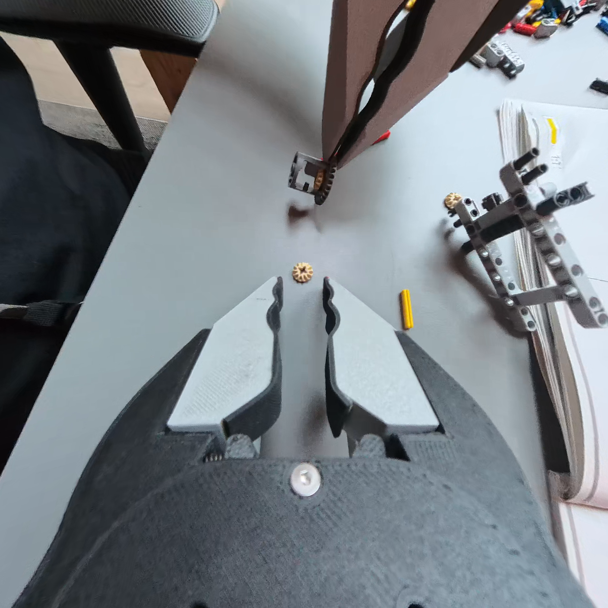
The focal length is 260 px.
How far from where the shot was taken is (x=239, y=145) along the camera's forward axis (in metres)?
0.19

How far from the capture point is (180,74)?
0.78 m

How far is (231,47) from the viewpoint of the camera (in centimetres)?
21.2

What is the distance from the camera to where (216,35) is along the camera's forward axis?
21.5 centimetres

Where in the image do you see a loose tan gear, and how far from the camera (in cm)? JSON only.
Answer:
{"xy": [302, 271], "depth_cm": 16.1}

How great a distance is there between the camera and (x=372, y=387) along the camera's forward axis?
0.07m

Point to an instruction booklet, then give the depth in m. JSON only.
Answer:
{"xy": [579, 378], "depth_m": 0.126}

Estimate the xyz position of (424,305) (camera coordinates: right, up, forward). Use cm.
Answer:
(7.4, -0.1, 15.6)

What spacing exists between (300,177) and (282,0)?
0.635 ft

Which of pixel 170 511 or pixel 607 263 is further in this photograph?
pixel 607 263

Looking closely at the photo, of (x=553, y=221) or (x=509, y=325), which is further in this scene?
(x=509, y=325)

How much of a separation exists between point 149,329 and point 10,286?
0.08 metres

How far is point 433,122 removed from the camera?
19.3 cm

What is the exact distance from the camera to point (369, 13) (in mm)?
102

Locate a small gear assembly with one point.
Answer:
[312,177]

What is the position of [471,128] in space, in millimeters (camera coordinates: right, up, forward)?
(126, 132, 192)

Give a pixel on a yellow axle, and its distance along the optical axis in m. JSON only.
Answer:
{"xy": [406, 309], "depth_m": 0.151}

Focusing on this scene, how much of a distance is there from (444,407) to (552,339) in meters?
0.13

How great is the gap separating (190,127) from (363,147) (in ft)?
0.44

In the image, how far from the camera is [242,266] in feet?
0.53

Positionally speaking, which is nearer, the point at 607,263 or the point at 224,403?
the point at 224,403
